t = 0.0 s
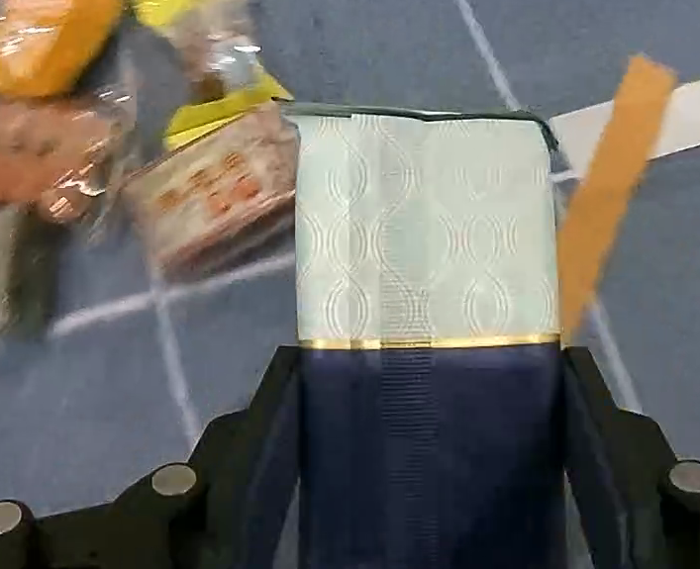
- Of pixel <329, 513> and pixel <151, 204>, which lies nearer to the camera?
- Pixel <329, 513>
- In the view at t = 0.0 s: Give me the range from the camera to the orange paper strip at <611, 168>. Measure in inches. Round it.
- 7 in
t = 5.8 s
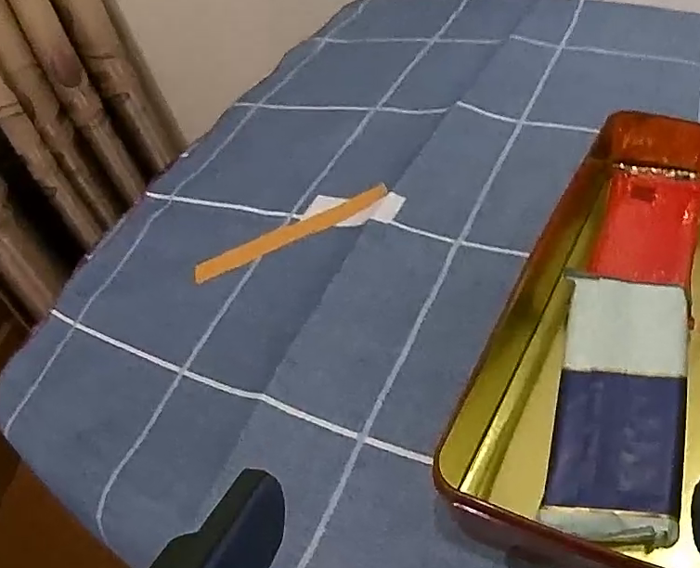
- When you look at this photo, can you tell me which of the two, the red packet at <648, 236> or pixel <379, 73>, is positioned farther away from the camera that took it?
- Pixel <379, 73>
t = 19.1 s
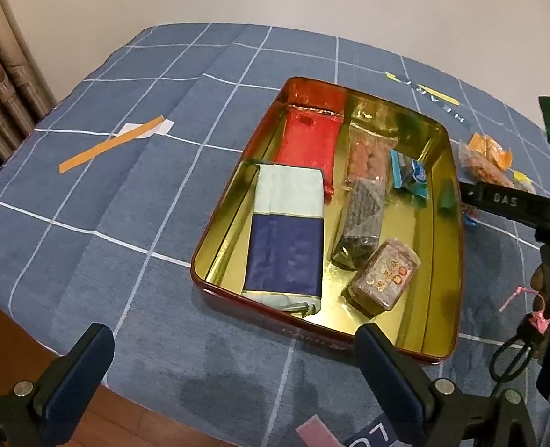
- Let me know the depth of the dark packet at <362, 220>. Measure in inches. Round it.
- 8 in
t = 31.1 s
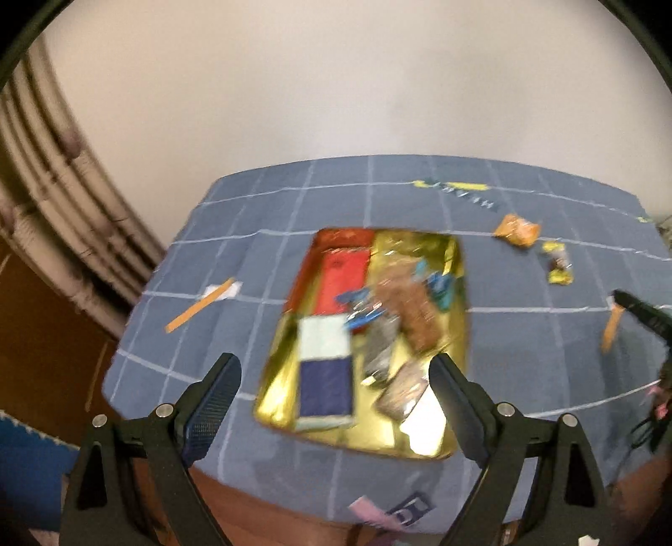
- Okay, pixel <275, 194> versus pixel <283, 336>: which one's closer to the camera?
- Pixel <283, 336>
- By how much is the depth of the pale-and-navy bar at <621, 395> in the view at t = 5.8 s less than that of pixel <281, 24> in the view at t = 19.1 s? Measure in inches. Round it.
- 10 in
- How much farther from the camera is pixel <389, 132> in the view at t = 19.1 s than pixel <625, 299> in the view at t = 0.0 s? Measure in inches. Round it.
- 5 in
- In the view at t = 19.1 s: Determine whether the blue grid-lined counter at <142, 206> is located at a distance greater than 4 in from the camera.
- Yes
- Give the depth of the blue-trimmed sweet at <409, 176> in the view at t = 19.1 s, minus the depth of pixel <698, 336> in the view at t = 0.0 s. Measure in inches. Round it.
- 3 in
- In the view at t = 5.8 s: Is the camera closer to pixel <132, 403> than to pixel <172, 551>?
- No
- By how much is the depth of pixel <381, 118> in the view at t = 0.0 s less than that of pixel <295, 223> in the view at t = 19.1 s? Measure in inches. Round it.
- 3 in
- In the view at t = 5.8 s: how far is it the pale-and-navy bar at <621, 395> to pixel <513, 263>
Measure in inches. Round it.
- 4 in
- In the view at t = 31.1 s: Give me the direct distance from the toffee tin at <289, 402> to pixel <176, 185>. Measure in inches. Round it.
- 29 in
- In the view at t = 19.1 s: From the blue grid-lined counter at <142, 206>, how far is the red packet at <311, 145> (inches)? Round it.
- 6 in
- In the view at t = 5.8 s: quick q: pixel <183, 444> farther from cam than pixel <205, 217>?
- No
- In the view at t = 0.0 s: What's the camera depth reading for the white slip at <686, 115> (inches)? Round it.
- 7 in
